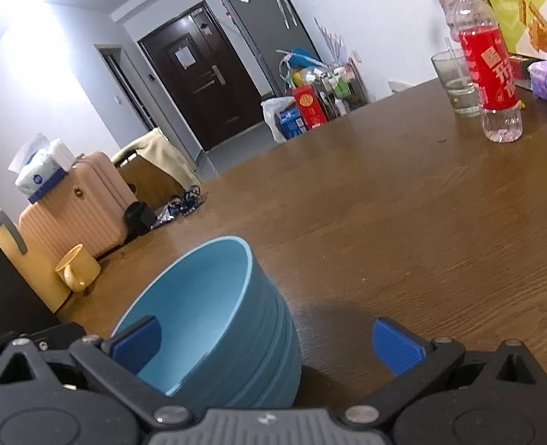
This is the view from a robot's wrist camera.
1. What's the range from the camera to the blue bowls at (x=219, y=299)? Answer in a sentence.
The distance between the lens and the blue bowls at (x=219, y=299) is 23.7 cm.
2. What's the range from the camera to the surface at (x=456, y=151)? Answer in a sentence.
The distance between the lens and the surface at (x=456, y=151) is 40.3 cm.
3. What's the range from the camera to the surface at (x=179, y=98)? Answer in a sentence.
The distance between the lens and the surface at (x=179, y=98) is 469.6 cm.
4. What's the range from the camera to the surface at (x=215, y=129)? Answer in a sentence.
The distance between the lens and the surface at (x=215, y=129) is 497.1 cm.
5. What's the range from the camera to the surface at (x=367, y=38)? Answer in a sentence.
The distance between the lens and the surface at (x=367, y=38) is 146.2 cm.
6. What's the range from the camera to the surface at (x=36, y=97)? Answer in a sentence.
The distance between the lens and the surface at (x=36, y=97) is 235.8 cm.
